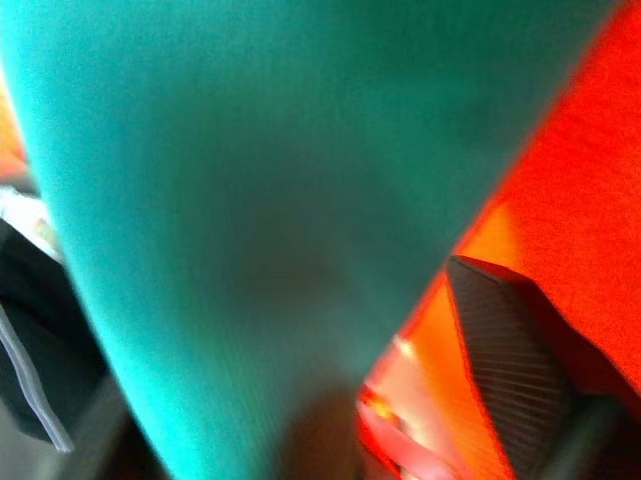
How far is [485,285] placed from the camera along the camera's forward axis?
81mm

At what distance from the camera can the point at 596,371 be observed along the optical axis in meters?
0.06

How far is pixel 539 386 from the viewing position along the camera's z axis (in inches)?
2.55

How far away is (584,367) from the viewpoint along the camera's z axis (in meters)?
0.06

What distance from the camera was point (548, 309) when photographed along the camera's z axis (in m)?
0.07

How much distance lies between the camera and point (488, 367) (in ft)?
0.26

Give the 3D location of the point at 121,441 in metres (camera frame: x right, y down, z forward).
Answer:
(-0.029, 0.030, 0.058)

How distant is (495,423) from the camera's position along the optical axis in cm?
7.6

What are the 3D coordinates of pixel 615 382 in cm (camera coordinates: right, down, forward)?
(4.6, 2.2, 5.9)

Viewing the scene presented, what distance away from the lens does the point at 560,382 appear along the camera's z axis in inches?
2.40

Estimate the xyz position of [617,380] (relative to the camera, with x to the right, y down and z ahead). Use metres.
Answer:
(0.046, 0.022, 0.060)

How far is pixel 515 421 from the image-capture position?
2.74 inches
